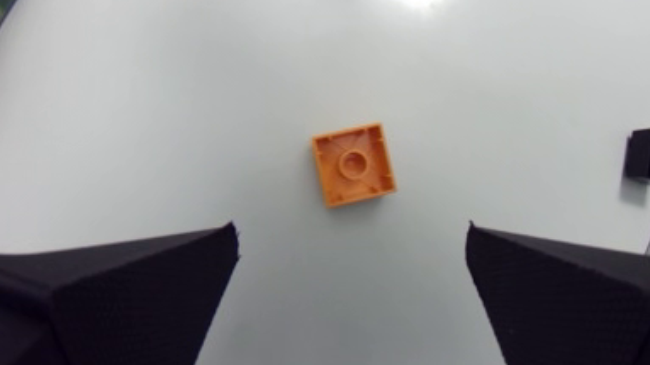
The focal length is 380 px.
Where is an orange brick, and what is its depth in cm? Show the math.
Pixel: (350, 150)
Endpoints: (345, 129), (361, 199)
Size in the image = sqrt((361 - 345)**2 + (199 - 129)**2) = 72 px
Real size ~ 3.3 cm
Distance = focal length * real size / size in the image = 380 * 3.3 / 72 = 17.4 cm
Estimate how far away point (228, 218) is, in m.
0.182
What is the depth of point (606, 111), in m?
0.208
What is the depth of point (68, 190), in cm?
17.2
